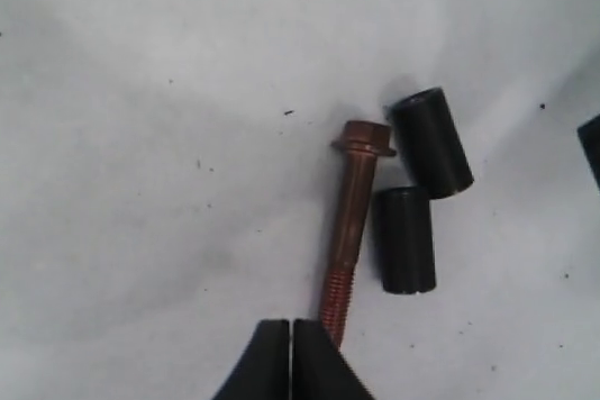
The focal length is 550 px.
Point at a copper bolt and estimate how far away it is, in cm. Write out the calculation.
Pixel: (353, 229)
Endpoints: (319, 305), (370, 123)
Size in the image = sqrt((370 - 319)^2 + (305 - 123)^2) = 189 px
Real size ≈ 6.0 cm
Depth = focal length * real size / size in the image = 550 * 6.0 / 189 = 17.5 cm
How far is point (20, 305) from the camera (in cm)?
14.5
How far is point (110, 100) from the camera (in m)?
0.15
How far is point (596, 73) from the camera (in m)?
0.22
